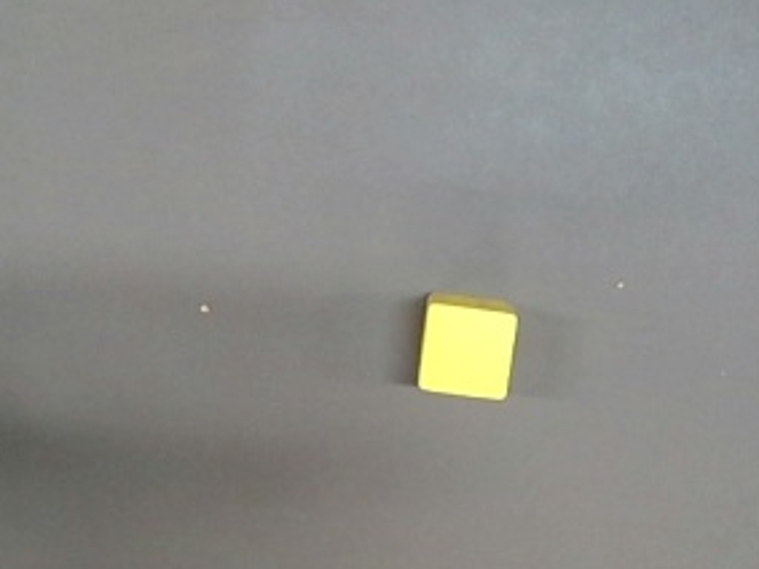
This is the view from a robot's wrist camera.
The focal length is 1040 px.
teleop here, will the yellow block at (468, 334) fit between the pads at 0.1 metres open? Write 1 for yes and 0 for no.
1
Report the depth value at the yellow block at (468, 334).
The camera is 56.4 centimetres from the yellow block at (468, 334).
